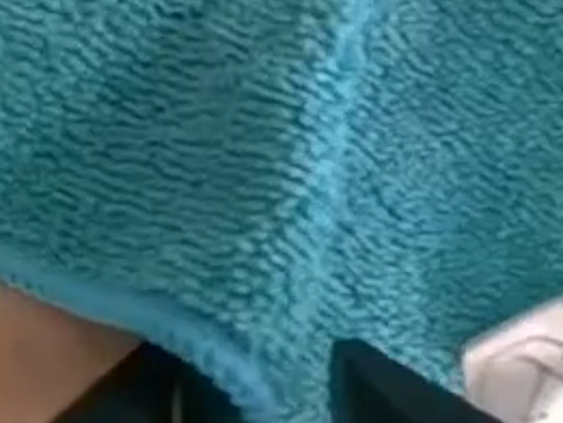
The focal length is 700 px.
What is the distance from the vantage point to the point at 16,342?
0.330 ft

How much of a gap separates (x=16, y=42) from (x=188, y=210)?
0.119ft

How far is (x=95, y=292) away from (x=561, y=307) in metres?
0.080

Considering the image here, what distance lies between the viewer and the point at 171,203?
104 millimetres

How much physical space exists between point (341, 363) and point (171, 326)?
24 mm

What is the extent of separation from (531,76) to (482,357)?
0.163ft

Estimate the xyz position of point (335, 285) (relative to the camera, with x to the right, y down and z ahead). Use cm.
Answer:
(0.8, 1.2, 11.6)

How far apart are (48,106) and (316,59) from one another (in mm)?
41

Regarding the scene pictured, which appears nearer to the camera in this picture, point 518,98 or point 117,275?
point 117,275

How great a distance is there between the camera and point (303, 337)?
11.1cm

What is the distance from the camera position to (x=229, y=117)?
4.22 inches

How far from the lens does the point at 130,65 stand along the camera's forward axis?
108mm

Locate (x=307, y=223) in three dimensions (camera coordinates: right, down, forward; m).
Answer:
(0.003, 0.002, 0.106)

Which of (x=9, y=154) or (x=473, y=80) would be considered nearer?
(x=9, y=154)

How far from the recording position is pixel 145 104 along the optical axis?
10.7 centimetres

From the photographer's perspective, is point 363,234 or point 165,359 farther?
point 363,234

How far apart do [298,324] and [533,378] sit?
4.5 centimetres

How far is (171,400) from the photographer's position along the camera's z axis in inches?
3.67

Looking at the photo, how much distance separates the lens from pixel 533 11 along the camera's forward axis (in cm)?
13.1

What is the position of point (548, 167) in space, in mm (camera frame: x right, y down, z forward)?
(46, -8, 130)

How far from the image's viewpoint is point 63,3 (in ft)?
0.343
